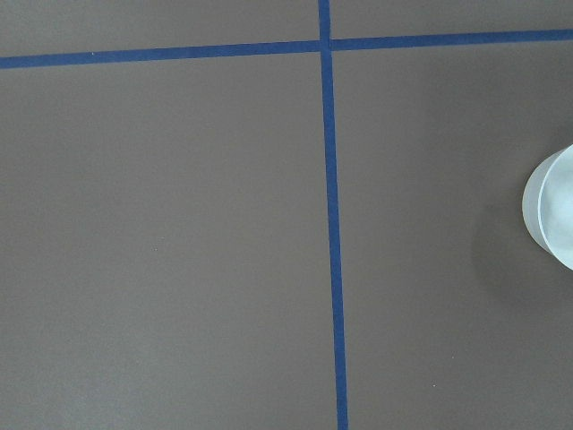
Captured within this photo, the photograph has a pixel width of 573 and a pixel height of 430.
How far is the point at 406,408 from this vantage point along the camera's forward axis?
1.294 ft

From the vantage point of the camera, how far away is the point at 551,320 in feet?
1.280

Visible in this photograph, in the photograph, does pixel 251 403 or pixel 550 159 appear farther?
pixel 251 403

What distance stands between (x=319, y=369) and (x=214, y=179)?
202mm

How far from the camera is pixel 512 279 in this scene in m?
0.387

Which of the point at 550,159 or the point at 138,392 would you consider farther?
the point at 138,392

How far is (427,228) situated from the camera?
0.383 m

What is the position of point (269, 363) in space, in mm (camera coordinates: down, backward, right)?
(137, -390, -16)

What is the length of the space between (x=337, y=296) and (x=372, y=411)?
116 mm

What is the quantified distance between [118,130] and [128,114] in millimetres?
17

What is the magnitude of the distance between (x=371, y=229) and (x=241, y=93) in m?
0.170

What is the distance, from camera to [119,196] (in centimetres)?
37.8

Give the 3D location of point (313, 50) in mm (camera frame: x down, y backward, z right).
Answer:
(-148, -370, 24)

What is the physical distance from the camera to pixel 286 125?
375mm

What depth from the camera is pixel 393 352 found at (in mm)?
391

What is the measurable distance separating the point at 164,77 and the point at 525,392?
44.5 cm

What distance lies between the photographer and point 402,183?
38.0cm

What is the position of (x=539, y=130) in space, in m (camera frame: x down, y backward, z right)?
(-0.079, -0.377, 0.229)

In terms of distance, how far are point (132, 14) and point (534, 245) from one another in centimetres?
42.0

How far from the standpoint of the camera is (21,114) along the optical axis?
0.372m
